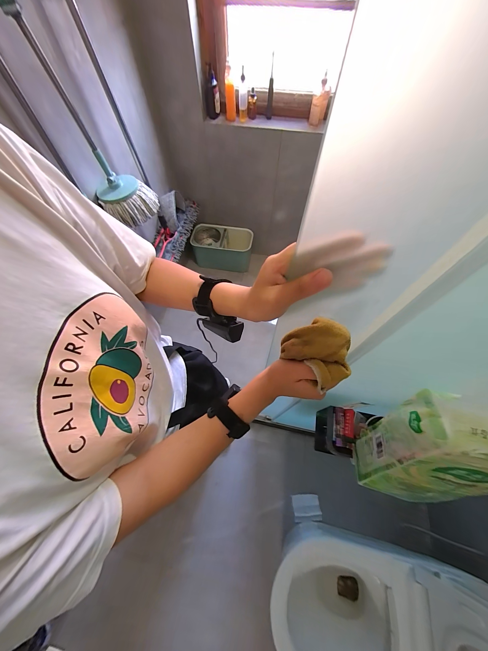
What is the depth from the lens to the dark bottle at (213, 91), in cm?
113.4
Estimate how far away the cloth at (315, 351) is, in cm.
26.7
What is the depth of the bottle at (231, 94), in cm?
110.0
